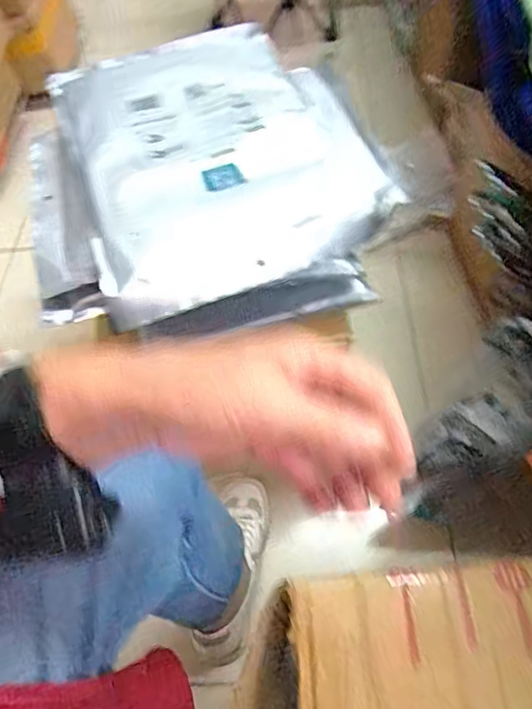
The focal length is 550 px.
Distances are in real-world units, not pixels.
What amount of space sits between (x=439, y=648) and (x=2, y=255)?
1.157 m

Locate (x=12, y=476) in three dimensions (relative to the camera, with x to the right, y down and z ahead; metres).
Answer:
(-0.119, 0.058, 0.259)

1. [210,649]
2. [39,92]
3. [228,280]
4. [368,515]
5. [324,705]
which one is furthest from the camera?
[39,92]

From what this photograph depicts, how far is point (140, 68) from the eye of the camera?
2.291ft

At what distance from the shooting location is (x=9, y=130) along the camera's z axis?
137.6cm

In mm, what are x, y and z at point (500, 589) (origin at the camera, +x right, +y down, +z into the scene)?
(185, 185, 435)

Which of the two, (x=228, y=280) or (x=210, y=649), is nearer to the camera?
(x=228, y=280)

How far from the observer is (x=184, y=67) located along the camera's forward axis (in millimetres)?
701

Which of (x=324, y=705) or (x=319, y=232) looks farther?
(x=319, y=232)

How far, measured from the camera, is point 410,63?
1569mm

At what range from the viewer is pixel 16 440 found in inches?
9.98

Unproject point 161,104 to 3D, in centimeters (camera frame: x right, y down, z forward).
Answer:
(-12.3, -29.6, 65.1)

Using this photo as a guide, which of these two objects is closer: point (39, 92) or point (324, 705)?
point (324, 705)

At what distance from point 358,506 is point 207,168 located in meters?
0.534

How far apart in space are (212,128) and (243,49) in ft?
0.542

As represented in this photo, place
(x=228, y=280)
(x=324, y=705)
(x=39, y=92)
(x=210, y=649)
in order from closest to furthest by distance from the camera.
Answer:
1. (x=324, y=705)
2. (x=228, y=280)
3. (x=210, y=649)
4. (x=39, y=92)

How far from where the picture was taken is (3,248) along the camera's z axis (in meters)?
1.203

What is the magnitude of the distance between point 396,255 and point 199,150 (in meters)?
0.603

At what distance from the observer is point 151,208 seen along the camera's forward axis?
54.8 centimetres

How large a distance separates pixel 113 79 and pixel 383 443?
61.4 cm

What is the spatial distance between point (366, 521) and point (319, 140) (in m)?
0.543

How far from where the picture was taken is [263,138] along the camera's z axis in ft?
1.992

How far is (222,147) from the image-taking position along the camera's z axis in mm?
605
